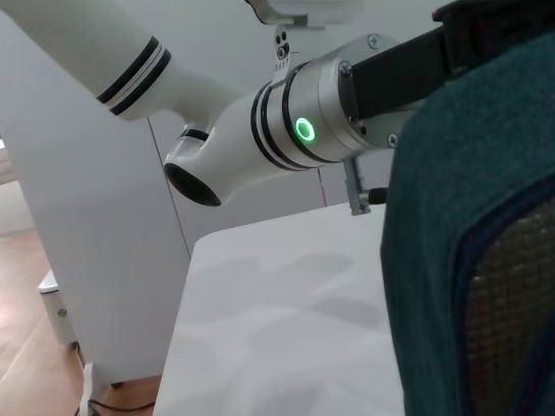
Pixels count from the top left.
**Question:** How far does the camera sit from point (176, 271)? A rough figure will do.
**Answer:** Around 1.6m.

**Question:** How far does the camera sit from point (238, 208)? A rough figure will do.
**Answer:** Around 1.5m.

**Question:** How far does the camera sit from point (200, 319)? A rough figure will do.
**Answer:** Around 0.5m.

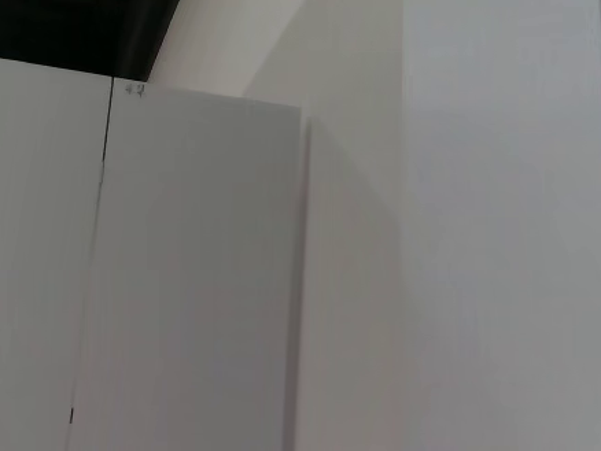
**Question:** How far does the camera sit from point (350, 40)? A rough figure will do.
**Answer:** Around 1.4m.

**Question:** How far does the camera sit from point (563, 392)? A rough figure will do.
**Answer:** Around 0.8m.

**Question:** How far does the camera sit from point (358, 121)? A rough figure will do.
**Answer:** Around 1.4m.

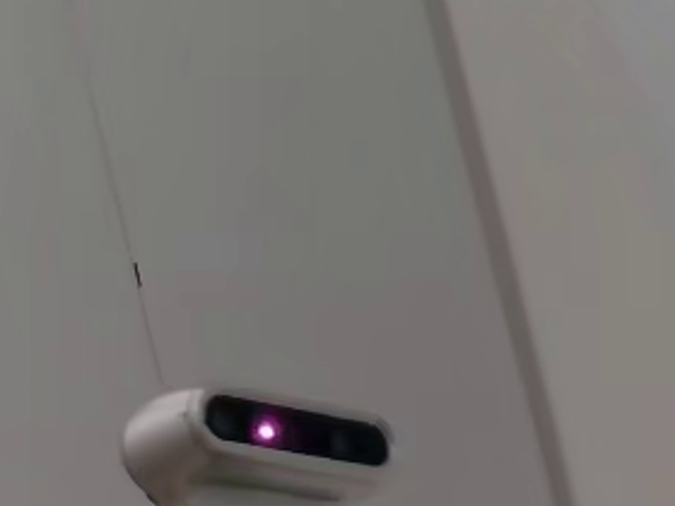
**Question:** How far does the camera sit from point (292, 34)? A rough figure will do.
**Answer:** Around 1.6m.

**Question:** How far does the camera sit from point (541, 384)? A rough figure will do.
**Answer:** Around 1.5m.

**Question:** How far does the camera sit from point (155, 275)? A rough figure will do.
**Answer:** Around 1.5m.

